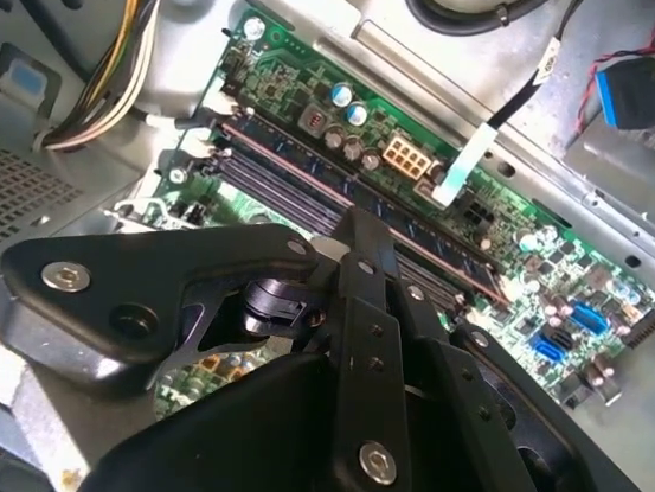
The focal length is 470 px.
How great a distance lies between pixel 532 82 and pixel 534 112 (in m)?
0.023

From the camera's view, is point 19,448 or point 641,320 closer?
point 19,448

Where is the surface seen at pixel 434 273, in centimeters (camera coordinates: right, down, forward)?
(5.1, 1.3, 22.0)

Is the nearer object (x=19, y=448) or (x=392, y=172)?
(x=19, y=448)

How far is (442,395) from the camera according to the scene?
8.4 centimetres

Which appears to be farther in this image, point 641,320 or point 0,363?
point 641,320

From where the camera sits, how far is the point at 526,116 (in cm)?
20.9

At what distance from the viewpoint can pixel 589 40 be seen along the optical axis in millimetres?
192

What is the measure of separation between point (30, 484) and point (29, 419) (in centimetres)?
20.0

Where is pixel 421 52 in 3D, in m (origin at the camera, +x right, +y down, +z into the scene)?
(0.040, -0.083, 0.199)

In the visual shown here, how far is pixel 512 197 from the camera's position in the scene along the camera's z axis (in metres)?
0.209

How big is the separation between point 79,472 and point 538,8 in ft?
0.699

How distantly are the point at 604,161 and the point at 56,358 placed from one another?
0.638 feet

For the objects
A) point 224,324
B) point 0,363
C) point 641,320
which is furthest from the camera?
point 641,320

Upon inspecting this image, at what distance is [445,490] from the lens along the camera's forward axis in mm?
69

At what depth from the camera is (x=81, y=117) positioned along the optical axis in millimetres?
197

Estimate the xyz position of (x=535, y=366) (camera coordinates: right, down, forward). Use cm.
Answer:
(11.3, 6.5, 24.8)

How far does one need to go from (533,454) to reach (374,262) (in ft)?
0.187

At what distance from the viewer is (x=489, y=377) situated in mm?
105

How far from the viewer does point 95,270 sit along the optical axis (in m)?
0.076

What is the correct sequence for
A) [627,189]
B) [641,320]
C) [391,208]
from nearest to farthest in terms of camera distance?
[627,189]
[391,208]
[641,320]

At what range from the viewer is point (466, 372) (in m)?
0.090

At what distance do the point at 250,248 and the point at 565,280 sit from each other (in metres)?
0.181
